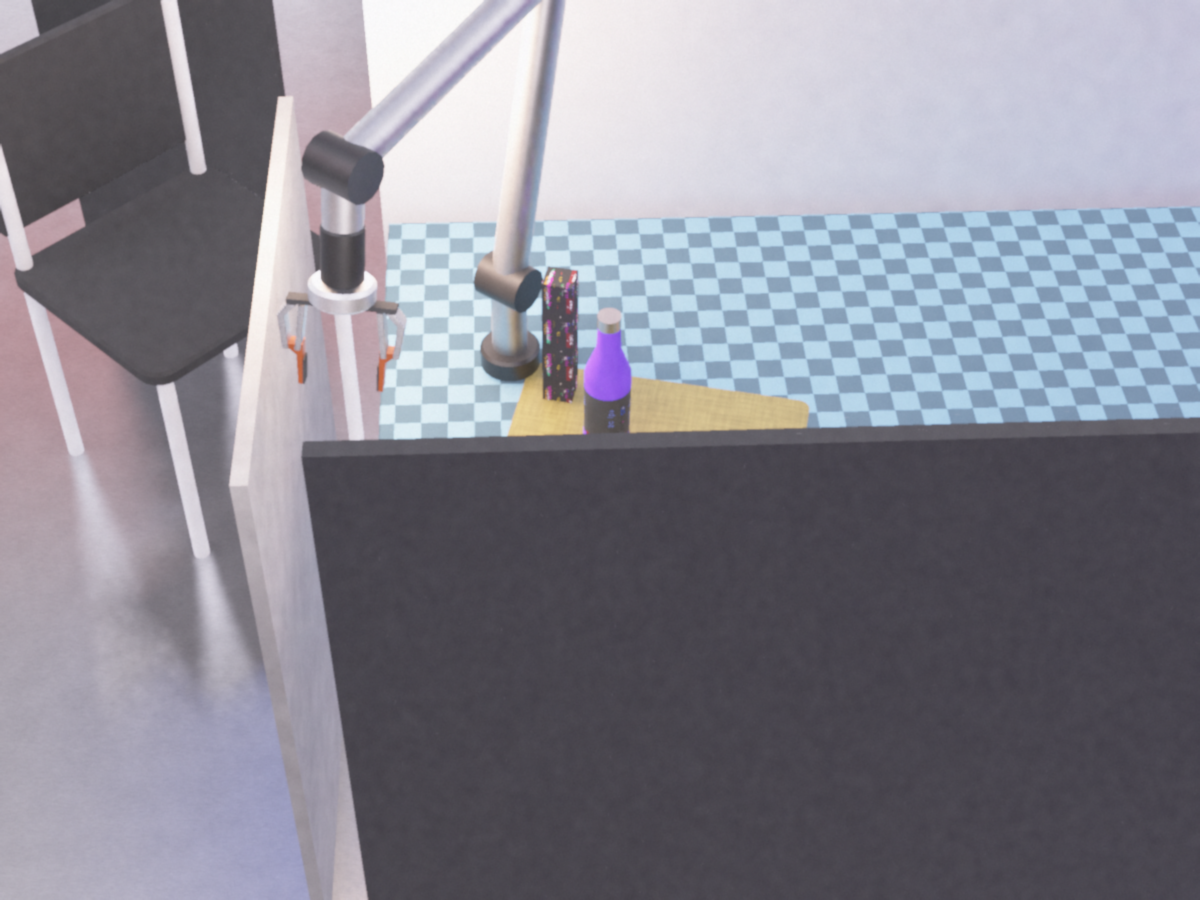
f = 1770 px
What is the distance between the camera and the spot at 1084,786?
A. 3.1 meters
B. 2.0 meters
B. 2.0 meters
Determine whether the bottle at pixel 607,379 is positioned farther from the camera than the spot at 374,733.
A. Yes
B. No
A. Yes
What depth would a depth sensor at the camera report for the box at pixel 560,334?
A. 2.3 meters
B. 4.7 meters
A. 2.3 meters
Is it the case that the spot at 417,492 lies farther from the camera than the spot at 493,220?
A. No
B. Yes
A. No
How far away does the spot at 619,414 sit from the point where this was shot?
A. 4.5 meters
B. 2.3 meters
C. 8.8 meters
B. 2.3 meters
